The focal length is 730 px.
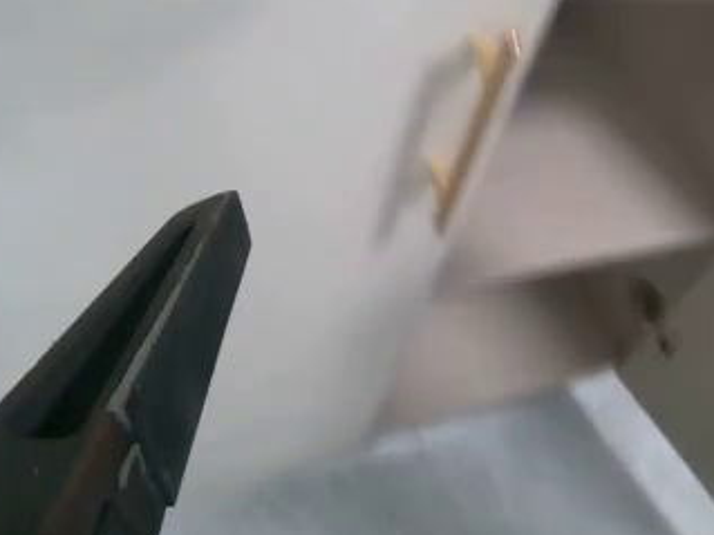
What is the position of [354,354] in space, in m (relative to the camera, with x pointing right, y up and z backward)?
(0.000, -0.071, -0.605)

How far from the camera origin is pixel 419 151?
41.4 centimetres

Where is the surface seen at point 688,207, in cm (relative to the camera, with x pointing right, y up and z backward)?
(35.1, 6.4, -73.0)

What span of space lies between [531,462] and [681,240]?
0.401 m

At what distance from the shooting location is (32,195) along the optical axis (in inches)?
13.15

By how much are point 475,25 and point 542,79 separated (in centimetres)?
50.2

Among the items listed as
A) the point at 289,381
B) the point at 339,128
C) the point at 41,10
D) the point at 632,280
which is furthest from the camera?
the point at 632,280

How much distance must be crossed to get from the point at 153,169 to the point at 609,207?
0.503 meters

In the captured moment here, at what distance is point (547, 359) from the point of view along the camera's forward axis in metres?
0.904

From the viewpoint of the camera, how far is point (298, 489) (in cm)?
91.5

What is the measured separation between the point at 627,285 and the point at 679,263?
9.6cm

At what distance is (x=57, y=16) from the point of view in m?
0.268

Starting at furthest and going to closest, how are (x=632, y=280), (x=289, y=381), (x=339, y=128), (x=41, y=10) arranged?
(x=632, y=280)
(x=289, y=381)
(x=339, y=128)
(x=41, y=10)

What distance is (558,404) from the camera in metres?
1.010

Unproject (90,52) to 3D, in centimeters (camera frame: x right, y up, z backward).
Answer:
(-9.8, 8.0, -28.5)

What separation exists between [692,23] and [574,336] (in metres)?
0.415

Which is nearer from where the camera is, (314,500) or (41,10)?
(41,10)

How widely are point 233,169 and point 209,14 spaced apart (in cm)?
9.3

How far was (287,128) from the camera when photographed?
35.6cm

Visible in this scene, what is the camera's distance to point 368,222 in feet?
1.491

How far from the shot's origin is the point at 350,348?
58.8 cm

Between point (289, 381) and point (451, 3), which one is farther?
point (289, 381)
